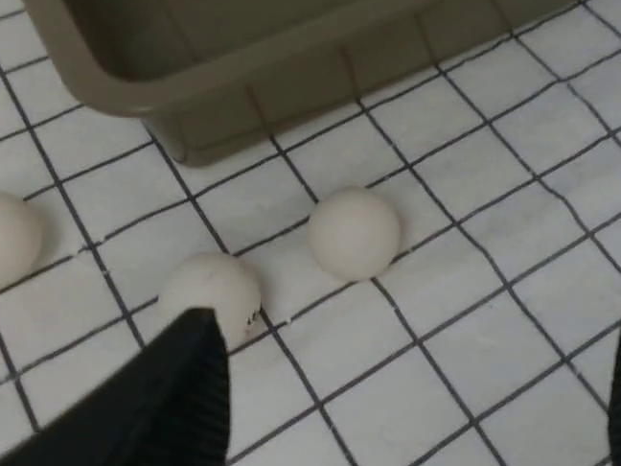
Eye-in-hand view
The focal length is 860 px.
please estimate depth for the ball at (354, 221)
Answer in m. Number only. 0.363
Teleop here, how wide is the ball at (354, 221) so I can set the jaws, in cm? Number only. 4.0
